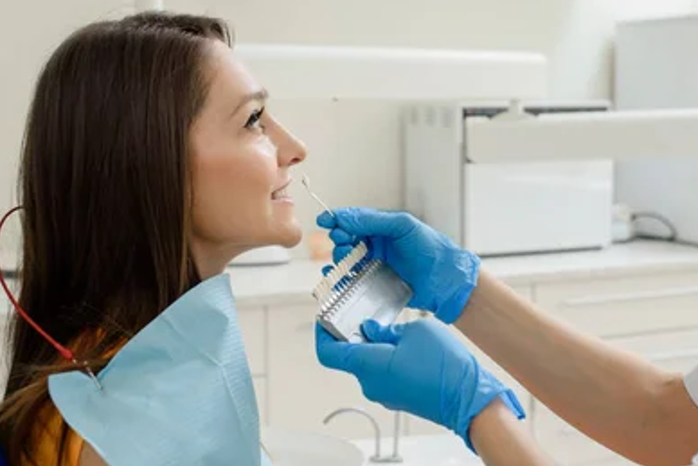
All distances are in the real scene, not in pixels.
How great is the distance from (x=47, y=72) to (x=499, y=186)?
1.69 m

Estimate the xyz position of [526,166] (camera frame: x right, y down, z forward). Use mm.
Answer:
(472, -177, 2756)

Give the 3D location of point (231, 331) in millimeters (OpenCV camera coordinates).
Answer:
(-121, 101, 1063)

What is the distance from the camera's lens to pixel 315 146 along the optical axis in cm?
290

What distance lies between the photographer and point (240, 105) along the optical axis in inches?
48.6

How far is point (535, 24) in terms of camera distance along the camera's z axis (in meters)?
3.13

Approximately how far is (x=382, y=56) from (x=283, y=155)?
0.37 m

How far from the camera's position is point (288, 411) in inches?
93.1

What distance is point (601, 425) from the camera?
4.63ft

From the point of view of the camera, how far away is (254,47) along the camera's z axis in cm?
152

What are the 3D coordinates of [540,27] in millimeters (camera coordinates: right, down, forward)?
(583, -624, 3140)

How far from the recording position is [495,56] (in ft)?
5.70

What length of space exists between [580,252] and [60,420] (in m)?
2.05

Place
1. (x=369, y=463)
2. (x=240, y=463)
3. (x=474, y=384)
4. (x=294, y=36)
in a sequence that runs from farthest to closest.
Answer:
(x=294, y=36) > (x=369, y=463) > (x=474, y=384) > (x=240, y=463)

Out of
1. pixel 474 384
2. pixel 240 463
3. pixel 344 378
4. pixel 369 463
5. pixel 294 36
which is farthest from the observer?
pixel 294 36

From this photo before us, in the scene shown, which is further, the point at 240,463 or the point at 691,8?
the point at 691,8

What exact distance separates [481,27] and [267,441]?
185 centimetres

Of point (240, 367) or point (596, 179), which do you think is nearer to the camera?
point (240, 367)

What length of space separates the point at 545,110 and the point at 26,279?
1.72 meters

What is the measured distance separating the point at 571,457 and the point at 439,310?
1.34 meters

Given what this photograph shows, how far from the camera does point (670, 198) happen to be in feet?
10.1

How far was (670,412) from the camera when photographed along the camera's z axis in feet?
4.49

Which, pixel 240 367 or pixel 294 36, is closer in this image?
pixel 240 367
